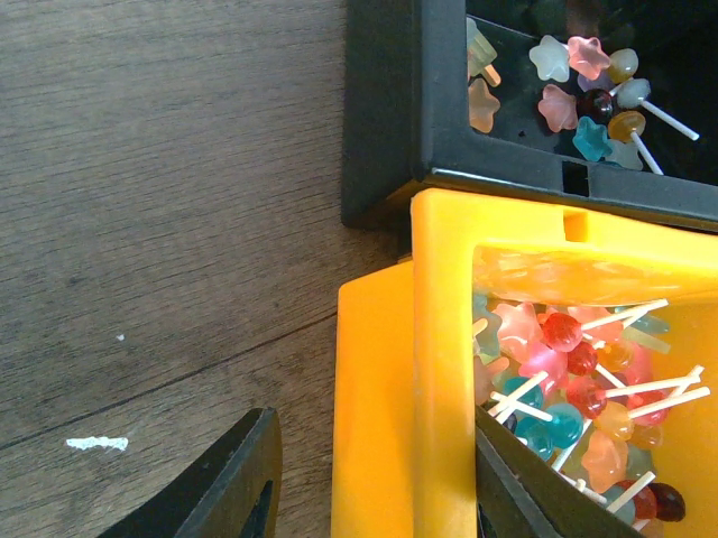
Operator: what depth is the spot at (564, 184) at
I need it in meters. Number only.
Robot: 0.092
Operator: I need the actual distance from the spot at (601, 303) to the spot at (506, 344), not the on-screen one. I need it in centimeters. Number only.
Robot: 4.2
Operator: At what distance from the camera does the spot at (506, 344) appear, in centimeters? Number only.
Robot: 15.8
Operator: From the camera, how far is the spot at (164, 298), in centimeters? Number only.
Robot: 13.1
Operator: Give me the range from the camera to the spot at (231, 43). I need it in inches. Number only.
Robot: 5.9
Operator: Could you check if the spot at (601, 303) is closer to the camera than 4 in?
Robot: no
